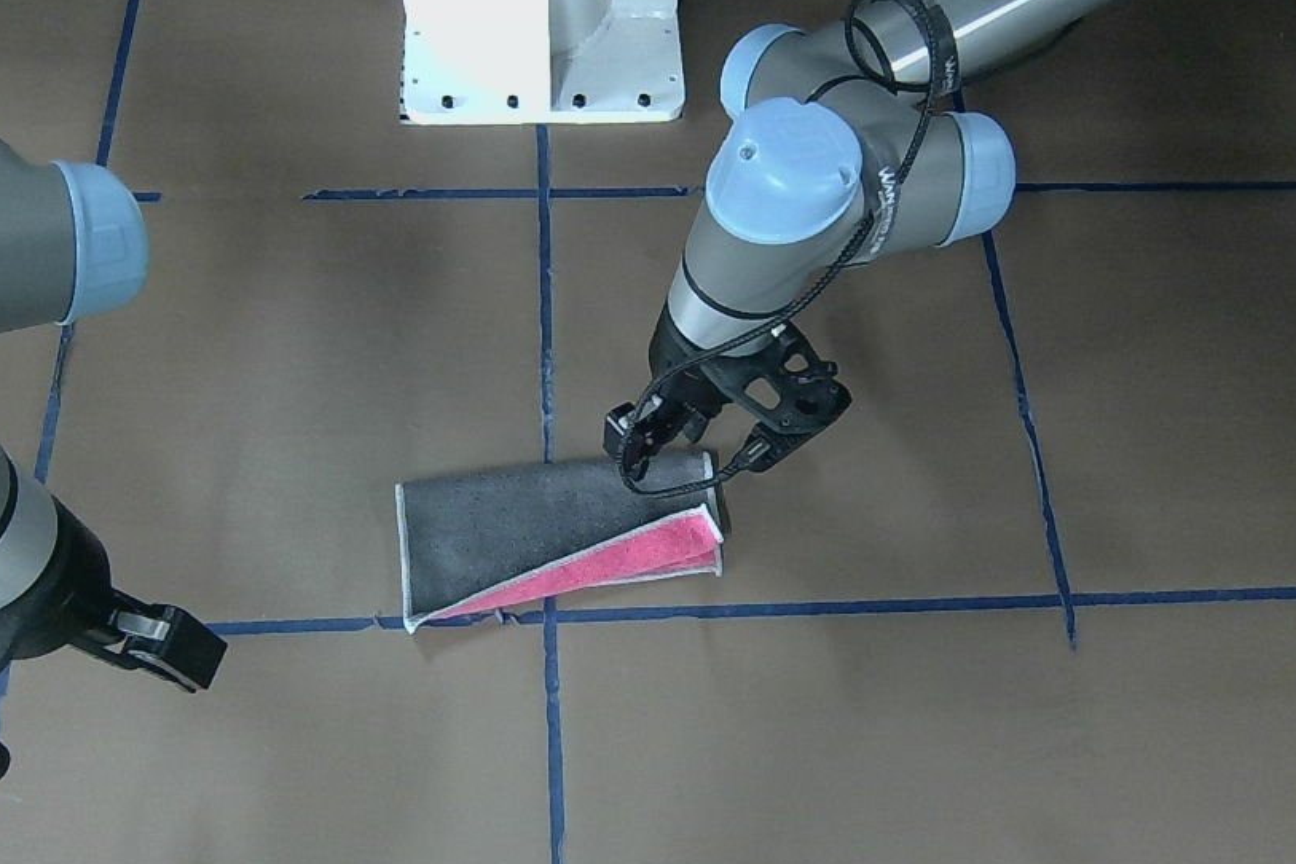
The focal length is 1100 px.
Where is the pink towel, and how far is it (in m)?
(479, 541), 0.850 m
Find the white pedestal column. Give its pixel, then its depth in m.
(515, 11), 1.005 m
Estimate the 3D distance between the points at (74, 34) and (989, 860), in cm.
107.9
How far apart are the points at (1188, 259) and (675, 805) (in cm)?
68.3
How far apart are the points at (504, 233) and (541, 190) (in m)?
0.058
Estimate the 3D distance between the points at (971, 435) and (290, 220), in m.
0.618
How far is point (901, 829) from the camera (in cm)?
78.2
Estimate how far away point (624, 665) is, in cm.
81.5
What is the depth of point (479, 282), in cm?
95.6
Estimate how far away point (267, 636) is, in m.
0.818
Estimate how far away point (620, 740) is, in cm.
80.1
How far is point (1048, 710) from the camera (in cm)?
81.9
